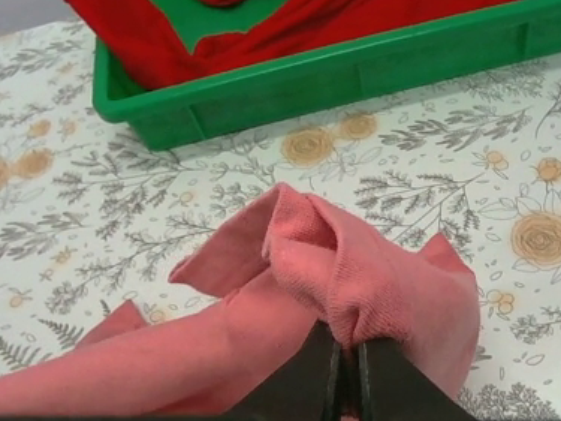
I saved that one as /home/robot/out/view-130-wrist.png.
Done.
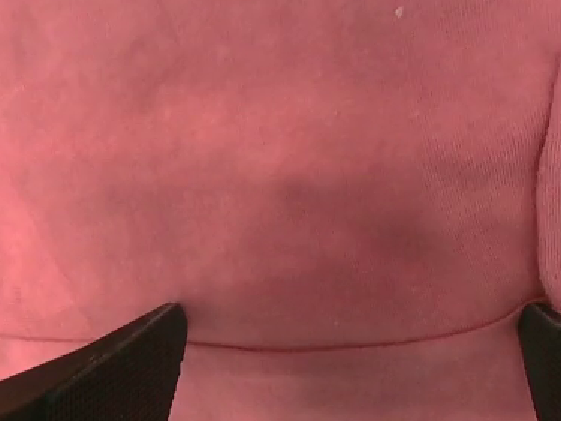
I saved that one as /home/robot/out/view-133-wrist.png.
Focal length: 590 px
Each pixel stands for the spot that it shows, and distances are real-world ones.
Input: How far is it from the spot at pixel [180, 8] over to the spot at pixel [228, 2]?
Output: 1 centimeter
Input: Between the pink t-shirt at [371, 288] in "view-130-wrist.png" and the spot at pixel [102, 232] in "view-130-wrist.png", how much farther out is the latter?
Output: 33 centimeters
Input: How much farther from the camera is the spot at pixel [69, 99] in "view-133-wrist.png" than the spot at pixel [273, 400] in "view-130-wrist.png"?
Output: 6 centimeters
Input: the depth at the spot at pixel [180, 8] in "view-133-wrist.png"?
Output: 13 centimeters
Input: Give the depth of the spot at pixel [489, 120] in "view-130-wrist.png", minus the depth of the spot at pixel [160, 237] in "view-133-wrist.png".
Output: 27 centimeters
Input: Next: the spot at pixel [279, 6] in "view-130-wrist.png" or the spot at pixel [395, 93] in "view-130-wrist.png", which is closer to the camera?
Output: the spot at pixel [395, 93] in "view-130-wrist.png"
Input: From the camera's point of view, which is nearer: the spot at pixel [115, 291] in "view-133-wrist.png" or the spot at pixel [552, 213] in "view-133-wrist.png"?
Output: the spot at pixel [552, 213] in "view-133-wrist.png"
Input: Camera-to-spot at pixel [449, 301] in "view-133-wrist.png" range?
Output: 14 centimeters
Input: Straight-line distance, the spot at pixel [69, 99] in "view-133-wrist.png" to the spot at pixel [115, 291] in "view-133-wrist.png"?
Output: 5 centimeters
